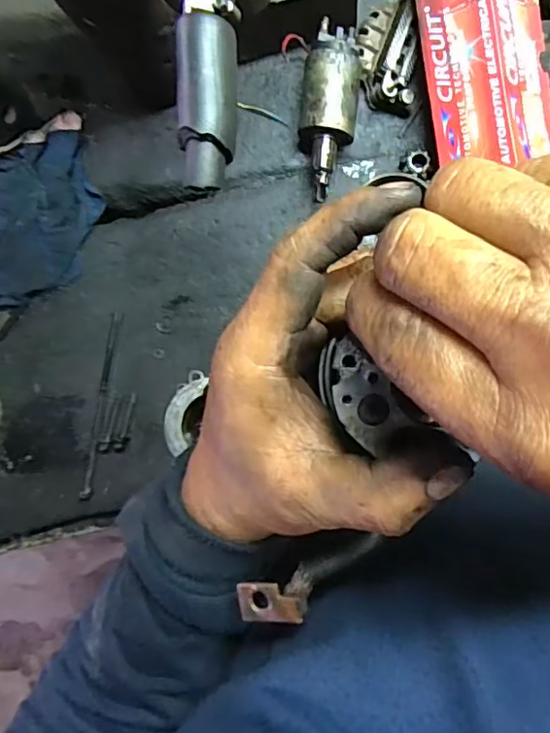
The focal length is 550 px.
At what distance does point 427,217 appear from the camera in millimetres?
132

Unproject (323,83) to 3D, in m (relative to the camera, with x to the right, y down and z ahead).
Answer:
(0.043, -0.246, 0.452)

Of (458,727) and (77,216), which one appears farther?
(77,216)

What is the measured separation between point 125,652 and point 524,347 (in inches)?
9.48

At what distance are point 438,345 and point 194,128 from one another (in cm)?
20.1

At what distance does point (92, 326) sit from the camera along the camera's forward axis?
21.30 inches

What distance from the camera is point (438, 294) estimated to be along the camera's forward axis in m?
0.125

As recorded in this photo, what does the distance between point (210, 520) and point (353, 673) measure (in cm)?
8.0

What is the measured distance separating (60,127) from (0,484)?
1.073 ft

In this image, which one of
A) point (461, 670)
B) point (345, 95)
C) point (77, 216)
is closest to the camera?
point (461, 670)

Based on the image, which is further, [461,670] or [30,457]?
[30,457]

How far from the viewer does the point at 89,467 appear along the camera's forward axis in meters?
0.543

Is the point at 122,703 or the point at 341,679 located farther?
the point at 122,703

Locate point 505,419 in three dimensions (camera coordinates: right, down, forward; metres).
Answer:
(0.052, 0.011, 0.118)

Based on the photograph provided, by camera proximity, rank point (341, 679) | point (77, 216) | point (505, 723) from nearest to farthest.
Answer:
1. point (505, 723)
2. point (341, 679)
3. point (77, 216)

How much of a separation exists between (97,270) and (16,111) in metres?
0.151

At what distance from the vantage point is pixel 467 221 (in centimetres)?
12.6

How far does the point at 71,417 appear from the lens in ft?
1.827

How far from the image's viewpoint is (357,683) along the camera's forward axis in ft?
0.724

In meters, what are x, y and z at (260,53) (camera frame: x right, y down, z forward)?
(-0.011, -0.301, 0.507)

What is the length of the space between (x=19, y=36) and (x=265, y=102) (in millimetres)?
271

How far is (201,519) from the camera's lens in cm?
24.5

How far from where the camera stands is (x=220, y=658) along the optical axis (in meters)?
0.288
